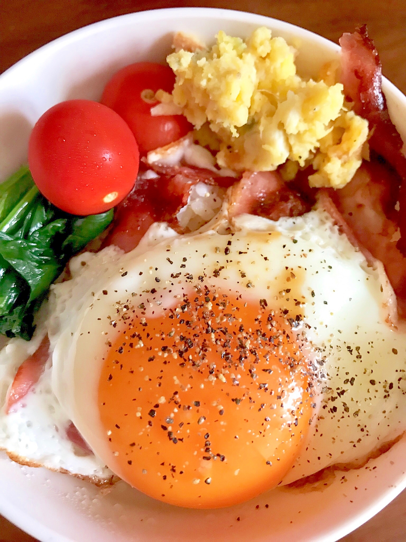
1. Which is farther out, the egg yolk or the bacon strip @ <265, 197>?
the bacon strip
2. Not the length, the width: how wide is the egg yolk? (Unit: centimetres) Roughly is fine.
4 cm
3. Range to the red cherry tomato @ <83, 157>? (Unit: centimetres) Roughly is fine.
12 cm
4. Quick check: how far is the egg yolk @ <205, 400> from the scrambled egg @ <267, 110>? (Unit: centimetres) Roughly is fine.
7 cm
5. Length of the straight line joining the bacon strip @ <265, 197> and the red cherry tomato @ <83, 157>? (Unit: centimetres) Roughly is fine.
4 cm
